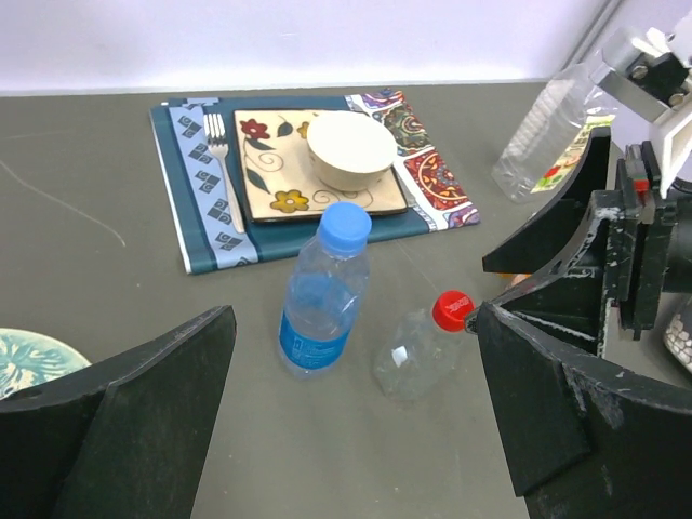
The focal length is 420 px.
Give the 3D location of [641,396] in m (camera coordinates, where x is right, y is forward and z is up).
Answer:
(0.049, 0.070, -0.023)

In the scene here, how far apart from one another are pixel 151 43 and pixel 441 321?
1.892 ft

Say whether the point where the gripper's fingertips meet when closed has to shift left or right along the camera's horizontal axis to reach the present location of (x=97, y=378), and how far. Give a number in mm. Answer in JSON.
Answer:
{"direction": "left", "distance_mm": 52}

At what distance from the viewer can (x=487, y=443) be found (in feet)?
1.403

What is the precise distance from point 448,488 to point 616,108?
499 mm

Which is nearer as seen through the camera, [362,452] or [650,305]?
[650,305]

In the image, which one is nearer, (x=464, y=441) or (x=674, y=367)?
(x=464, y=441)

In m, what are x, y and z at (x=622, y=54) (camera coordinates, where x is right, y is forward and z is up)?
(0.119, 0.183, 0.090)

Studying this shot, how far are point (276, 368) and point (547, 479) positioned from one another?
1.178 feet

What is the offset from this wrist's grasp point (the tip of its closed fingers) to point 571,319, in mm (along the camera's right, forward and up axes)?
(120, 82, -14)

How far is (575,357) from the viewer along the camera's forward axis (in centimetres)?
9.5

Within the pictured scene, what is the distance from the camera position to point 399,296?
50.7cm

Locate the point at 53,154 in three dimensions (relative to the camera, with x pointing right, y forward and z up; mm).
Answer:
(-372, 522, 132)

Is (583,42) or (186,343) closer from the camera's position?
(186,343)

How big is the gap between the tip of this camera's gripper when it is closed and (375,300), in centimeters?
35.0

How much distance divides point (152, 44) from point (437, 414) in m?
0.624

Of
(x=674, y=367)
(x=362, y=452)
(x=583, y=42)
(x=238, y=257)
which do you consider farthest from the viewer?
(x=583, y=42)

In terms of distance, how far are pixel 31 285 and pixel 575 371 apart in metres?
0.499

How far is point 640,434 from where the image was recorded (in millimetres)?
62

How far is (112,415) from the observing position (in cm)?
7.8

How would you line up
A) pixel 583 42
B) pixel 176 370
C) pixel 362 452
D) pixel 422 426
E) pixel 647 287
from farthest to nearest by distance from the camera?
pixel 583 42, pixel 422 426, pixel 362 452, pixel 647 287, pixel 176 370

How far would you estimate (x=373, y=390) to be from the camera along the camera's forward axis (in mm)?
435

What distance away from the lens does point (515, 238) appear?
0.987ft

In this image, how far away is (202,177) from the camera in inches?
21.50

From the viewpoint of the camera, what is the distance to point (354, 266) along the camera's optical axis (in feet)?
0.937

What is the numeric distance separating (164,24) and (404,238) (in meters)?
0.451

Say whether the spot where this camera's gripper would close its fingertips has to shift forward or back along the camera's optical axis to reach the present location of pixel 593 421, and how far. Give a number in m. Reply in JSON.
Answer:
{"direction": "back", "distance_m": 0.074}
